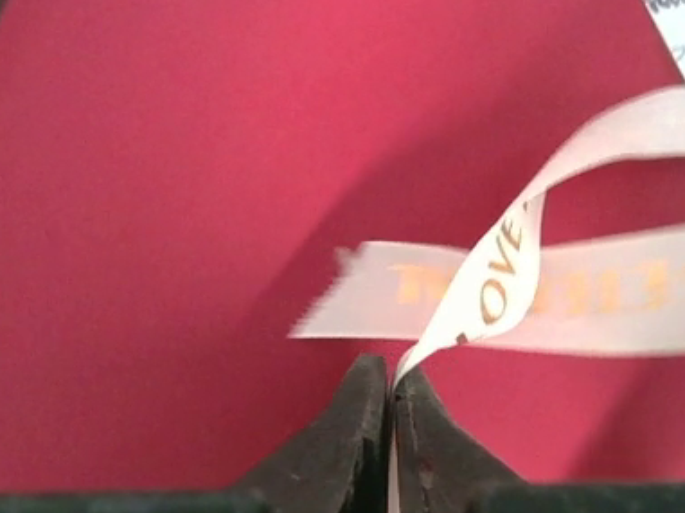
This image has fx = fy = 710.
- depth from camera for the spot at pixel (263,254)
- It's roughly 17.5 centimetres from the lens.
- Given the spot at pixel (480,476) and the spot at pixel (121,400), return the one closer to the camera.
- The spot at pixel (480,476) is nearer.
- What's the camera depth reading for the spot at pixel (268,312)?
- The spot at pixel (268,312) sits about 17.4 centimetres away.
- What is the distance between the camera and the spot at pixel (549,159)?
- The depth is 18.6 centimetres.
